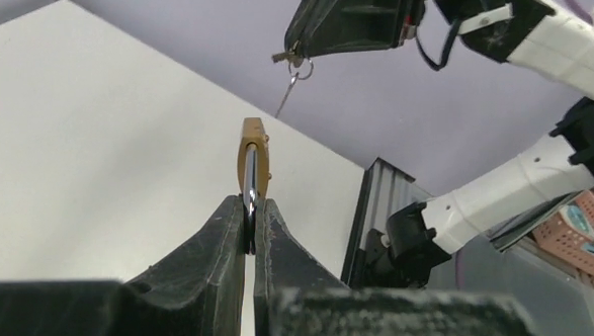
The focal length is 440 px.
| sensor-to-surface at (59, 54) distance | 722 millimeters |
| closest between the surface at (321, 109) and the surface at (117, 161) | the surface at (117, 161) |
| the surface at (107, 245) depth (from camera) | 535 millimeters |
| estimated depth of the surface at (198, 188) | 668 millimeters |
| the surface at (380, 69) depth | 822 millimeters |
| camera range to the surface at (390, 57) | 804 millimeters |
